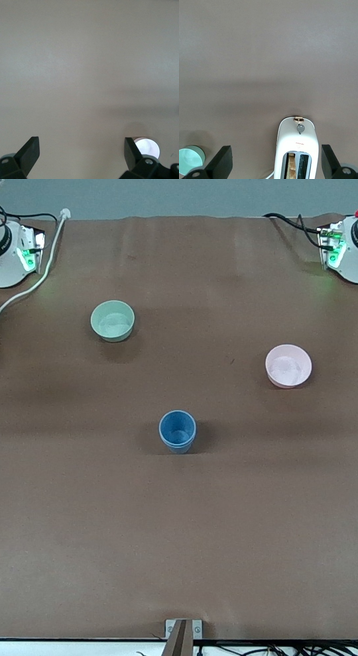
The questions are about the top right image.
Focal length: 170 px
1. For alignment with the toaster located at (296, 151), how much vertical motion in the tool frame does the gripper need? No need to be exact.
Down by 0.18 meters.
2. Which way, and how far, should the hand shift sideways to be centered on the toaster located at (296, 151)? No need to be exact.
Right by 0.04 meters.
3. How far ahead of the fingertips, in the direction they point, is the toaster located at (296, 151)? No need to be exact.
About 0.34 meters.
